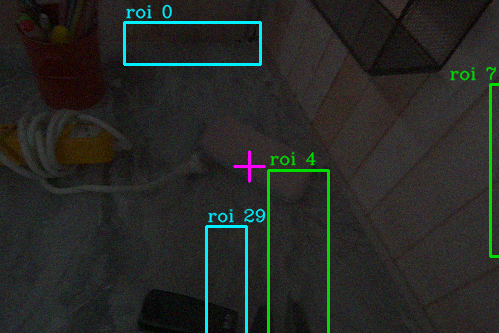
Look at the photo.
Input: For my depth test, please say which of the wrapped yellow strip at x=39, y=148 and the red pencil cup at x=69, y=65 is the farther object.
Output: the red pencil cup
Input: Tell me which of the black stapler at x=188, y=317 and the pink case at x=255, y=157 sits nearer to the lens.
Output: the black stapler
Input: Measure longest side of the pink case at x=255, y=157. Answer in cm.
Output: 17.3 cm
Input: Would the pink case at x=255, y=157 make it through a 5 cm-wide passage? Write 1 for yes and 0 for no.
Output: 0
